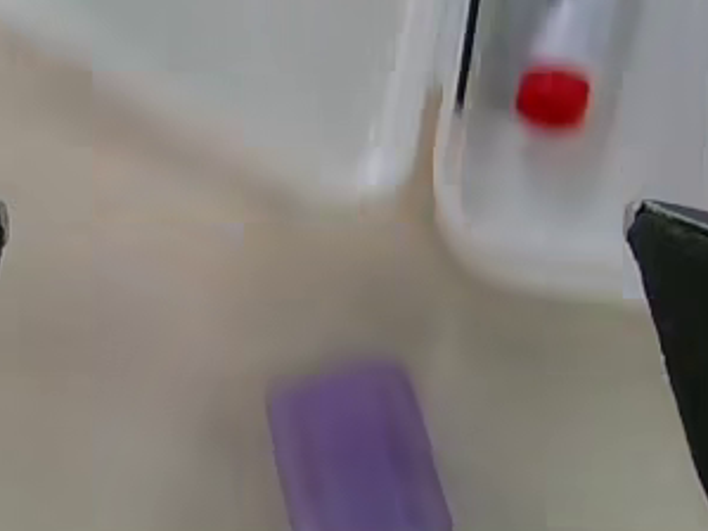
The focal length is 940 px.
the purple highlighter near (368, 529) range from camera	0.160 m
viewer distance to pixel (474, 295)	0.181 m
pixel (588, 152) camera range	0.186 m
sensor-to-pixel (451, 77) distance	0.193 m
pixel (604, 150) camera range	0.186 m
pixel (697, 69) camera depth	0.190 m
